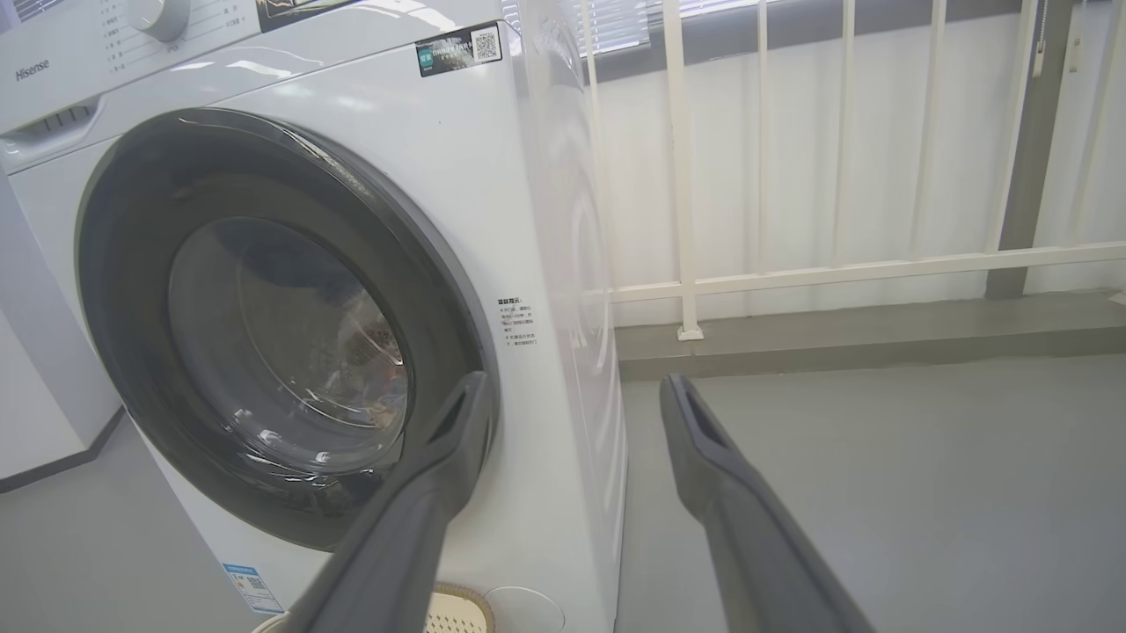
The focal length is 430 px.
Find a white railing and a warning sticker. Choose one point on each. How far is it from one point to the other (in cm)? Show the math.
White railing: pixel (701, 287), depth: about 109.9 cm
Warning sticker: pixel (517, 317), depth: about 37.8 cm
Offset across the image: about 40.4 cm
Depth offset = 109.9 - 37.8 = 72.1 cm
Total distance = sqrt(offset across the image^2 + depth offset^2) = sqrt(40.4^2 + 72.1^2) = 82.6 cm
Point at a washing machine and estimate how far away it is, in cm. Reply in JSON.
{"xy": [299, 165], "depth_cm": 32.5}
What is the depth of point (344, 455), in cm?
51.3
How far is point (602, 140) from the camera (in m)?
1.054
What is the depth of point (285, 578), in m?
0.588
